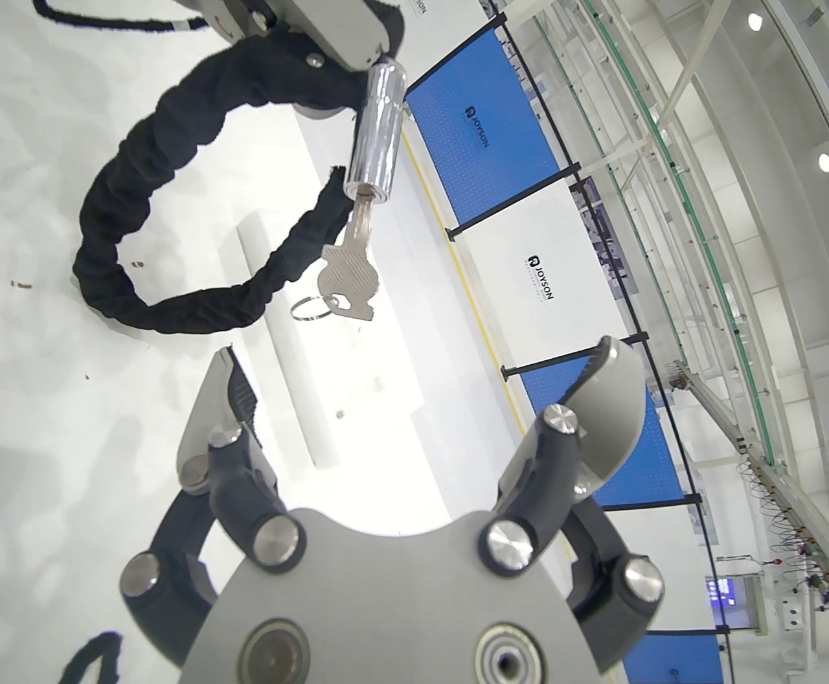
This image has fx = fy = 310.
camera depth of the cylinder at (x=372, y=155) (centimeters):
12.0
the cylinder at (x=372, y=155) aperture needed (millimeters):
17
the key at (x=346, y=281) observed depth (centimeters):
13.5
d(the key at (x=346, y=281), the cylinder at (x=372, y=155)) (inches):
2.0
